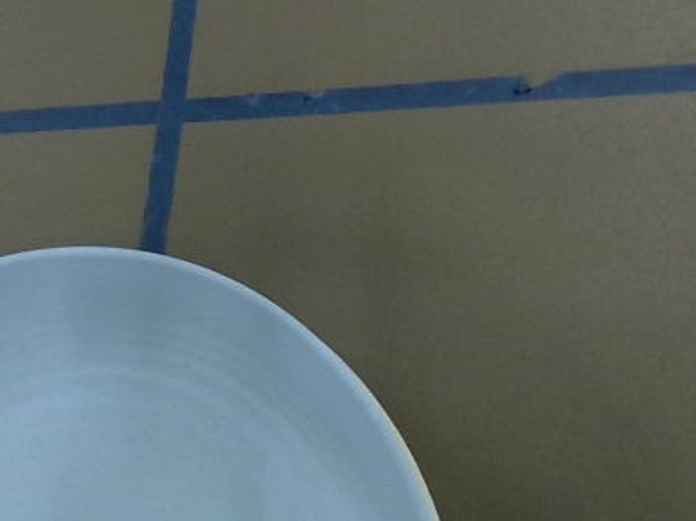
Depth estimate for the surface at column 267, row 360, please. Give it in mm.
That's 235 mm.
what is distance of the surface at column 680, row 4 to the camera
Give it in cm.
Approximately 28.1 cm.
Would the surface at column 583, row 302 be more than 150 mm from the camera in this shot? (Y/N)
Y
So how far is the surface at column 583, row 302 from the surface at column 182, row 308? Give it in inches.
They're about 4.7 in apart.
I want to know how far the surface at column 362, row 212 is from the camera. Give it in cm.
Roughly 27.6 cm from the viewpoint.
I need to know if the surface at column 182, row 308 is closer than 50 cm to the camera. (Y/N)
Y
